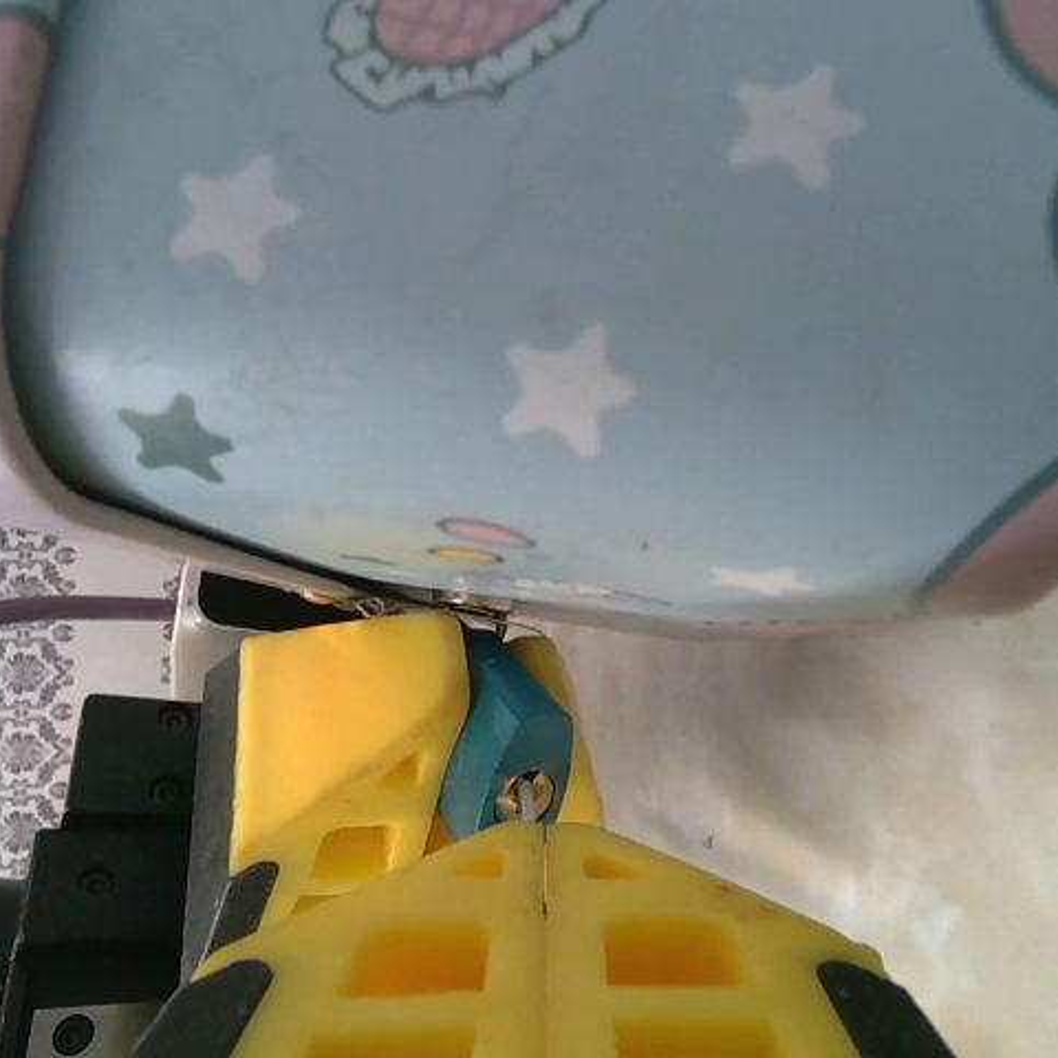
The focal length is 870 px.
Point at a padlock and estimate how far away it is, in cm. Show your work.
Pixel: (501, 739)
Opposite edges: (461, 733), (572, 751)
Apparent size = sqrt((572 - 461)**2 + (751 - 733)**2) = 112 px
True size ~ 1.5 cm
Distance = focal length * true size / apparent size = 870 * 1.5 / 112 = 11.7 cm
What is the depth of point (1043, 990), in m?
0.129
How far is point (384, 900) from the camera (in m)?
0.073
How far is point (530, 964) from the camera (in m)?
0.064
